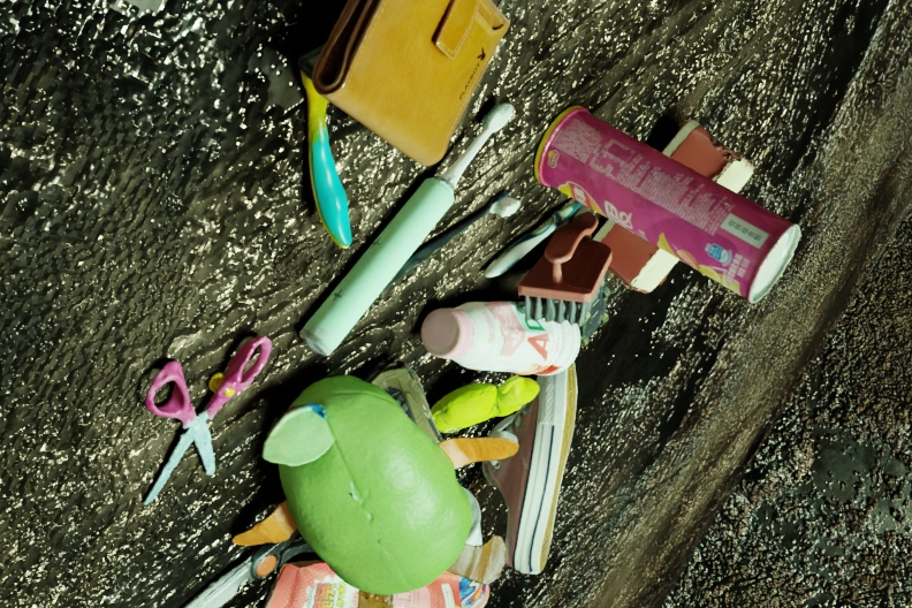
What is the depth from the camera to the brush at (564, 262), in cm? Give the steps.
Edge pixels: (590, 212), (542, 319)
True span parallel to the image plane ≈ 10.5 cm
Span in the image = √((590 - 542)² + (319 - 212)²) = 117 px
Focal length ≈ 1060 px
Distance = focal length × true span / span in the image = 1060 × 10.5 / 117 = 95.1 cm
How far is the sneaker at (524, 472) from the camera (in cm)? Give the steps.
Edge pixels: (569, 366), (526, 574)
True span parallel to the image plane ≈ 22.2 cm
Span in the image = √((569 - 526)² + (574 - 366)²) = 212 px
Distance = focal length × true span / span in the image = 1060 × 22.2 / 212 = 111.0 cm
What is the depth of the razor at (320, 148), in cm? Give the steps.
Edge pixels: (306, 53), (338, 246)
True span parallel to the image plane ≈ 11.4 cm
Span in the image = √((338 - 306)² + (246 - 53)²) = 196 px
Distance = focal length × true span / span in the image = 1060 × 11.4 / 196 = 61.7 cm
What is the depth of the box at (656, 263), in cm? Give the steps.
Edge pixels: (722, 144), (616, 276)
True span parallel to the image plane ≈ 16.9 cm
Span in the image = √((722 - 616)² + (276 - 144)²) = 169 px
Distance = focal length × true span / span in the image = 1060 × 16.9 / 169 = 106.0 cm
